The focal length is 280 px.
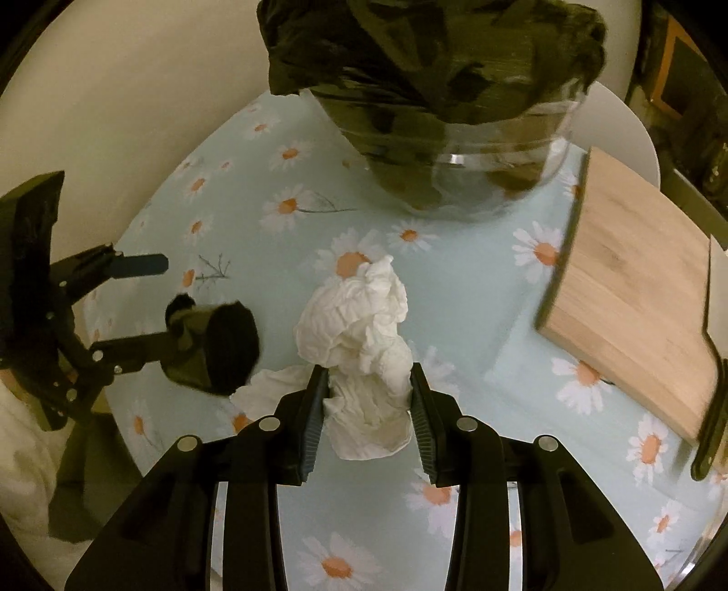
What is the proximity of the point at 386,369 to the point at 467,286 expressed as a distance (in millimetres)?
122

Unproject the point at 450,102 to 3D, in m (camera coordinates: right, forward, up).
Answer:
(0.040, 0.100, 0.092)

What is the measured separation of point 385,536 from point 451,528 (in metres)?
0.045

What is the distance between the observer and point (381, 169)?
0.179 meters

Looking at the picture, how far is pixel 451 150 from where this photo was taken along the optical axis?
135 millimetres

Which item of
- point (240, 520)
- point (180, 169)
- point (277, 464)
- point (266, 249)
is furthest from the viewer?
point (180, 169)

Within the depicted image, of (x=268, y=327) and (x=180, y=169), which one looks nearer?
(x=268, y=327)

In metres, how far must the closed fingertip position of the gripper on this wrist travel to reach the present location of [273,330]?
0.115

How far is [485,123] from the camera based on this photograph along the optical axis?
0.111m

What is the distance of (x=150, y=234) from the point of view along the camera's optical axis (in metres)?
0.325

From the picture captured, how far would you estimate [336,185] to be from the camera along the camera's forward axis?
264mm

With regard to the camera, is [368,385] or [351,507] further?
[351,507]

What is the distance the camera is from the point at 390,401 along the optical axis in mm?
105

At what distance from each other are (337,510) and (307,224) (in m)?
0.239

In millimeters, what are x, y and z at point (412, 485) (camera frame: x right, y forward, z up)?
(32, 152, -118)

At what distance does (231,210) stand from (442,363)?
276mm

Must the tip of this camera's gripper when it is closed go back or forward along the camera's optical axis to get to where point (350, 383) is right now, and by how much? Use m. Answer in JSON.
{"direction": "back", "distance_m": 0.022}

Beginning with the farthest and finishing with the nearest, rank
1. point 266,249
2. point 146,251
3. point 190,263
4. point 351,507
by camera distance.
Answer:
point 146,251
point 190,263
point 266,249
point 351,507

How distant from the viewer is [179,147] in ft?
1.316

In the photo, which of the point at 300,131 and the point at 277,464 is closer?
the point at 277,464

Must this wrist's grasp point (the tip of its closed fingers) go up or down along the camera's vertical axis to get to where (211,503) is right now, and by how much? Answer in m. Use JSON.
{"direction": "down", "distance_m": 0.020}

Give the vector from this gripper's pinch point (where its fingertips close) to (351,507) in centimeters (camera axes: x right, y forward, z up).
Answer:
(-0.9, 2.4, -10.2)

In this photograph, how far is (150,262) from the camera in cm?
18.2

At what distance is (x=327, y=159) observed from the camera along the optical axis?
0.285 m

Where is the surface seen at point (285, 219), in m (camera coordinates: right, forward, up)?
(-0.077, 0.260, 0.082)

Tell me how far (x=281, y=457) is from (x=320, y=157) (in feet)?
1.011

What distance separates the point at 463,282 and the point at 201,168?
0.421 metres
